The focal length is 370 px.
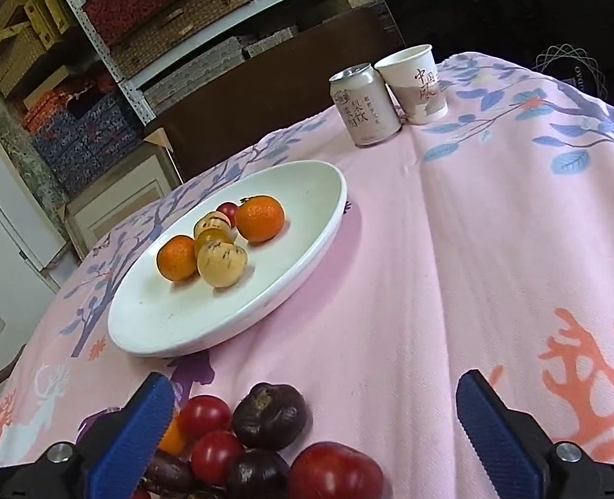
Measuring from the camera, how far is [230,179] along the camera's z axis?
0.565m

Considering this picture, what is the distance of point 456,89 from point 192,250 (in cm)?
38.4

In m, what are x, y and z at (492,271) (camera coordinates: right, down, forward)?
(0.105, 0.012, 0.192)

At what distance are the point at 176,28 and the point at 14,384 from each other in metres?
1.118

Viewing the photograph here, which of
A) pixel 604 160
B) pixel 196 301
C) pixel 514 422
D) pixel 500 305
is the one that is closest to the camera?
pixel 514 422

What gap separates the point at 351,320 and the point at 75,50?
174.8cm

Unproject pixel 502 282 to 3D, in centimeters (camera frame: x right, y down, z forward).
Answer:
(10.6, 1.7, 18.3)

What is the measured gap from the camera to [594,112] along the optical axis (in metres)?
0.241

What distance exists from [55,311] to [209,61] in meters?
0.974

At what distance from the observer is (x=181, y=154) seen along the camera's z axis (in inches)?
49.22

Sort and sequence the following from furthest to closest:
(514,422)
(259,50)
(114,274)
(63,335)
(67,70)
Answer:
(67,70), (259,50), (114,274), (63,335), (514,422)

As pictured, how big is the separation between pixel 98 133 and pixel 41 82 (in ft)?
1.537

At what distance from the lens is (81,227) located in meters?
1.390

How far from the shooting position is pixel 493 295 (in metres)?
0.180

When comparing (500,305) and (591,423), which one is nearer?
(591,423)

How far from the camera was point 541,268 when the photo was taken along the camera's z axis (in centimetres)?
17.2

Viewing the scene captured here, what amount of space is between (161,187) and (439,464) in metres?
1.320

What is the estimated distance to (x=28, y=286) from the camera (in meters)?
1.205

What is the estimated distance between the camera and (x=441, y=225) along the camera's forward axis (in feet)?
0.816

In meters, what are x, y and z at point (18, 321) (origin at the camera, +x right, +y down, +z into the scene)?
(-1.133, 0.258, 1.114)

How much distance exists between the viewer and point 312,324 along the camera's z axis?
239 mm

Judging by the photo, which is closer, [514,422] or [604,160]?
[514,422]
